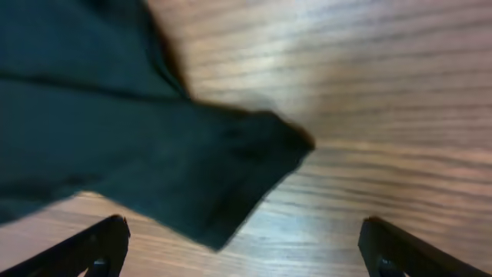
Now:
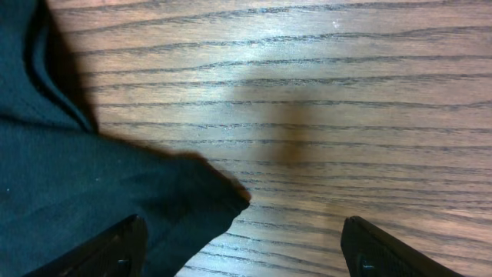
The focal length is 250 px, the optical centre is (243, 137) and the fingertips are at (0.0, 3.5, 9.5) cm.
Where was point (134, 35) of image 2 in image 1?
[215, 21]
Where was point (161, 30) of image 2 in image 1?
[236, 14]
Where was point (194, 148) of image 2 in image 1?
[266, 105]
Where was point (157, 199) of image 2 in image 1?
[242, 147]
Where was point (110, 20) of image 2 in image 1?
[196, 11]
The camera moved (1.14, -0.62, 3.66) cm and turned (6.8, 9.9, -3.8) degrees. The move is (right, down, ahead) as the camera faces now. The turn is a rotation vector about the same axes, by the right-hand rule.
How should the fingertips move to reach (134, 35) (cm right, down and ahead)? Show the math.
Match in image 1: (215, 21)
Lens distortion: small
Without the rotation = (215, 21) rotated by (-6.8, -9.9, 3.8) degrees = (179, 49)
Shift in x = 179 − 134 = 45 px
Pixels from centre = 179 − 243 = -64 px
Depth = (focal length × move right − pixels from centre × move ahead) / shift = (250 × 1.14 − (-64) × 3.66) / 45 = (285 − (-234.24)) / 45 = 519.24 / 45 = 11.5 cm
Right of the camera = (x − centre x) × depth / focal length = (134 − 243) × 11.5 / 250 = -5.0 cm
Down from the camera = (y − centre y) × depth / focal length = (35 − 137) × 11.5 / 250 = -4.7 cm
From the fingertips = (right, down, depth) − fingertips = (-5.0, -4.7, 11.5) − (0.0, 3.5, 9.5) = (-5.0, -8.2, 2.0) cm
Between the fingers? no
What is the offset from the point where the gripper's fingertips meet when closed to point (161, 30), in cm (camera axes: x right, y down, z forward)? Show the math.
Match in image 1: (236, 14)
Lens distortion: small
Without the rotation = (236, 14) rotated by (-6.8, -9.9, 3.8) degrees = (201, 46)
Shift in x = 201 − 161 = 40 px
Pixels from centre = 201 − 243 = -42 px
Depth = (focal length × move right − pixels from centre × move ahead) / shift = (250 × 1.14 − (-42) × 3.66) / 40 = (285 − (-153.72)) / 40 = 438.72 / 40 = 11.0 cm
Right of the camera = (x − centre x) × depth / focal length = (161 − 243) × 11.0 / 250 = -3.6 cm
Down from the camera = (y − centre y) × depth / focal length = (30 − 137) × 11.0 / 250 = -4.7 cm
From the fingertips = (right, down, depth) − fingertips = (-3.6, -4.7, 11.0) − (0.0, 3.5, 9.5) = (-3.6, -8.2, 1.5) cm
Between the fingers? no
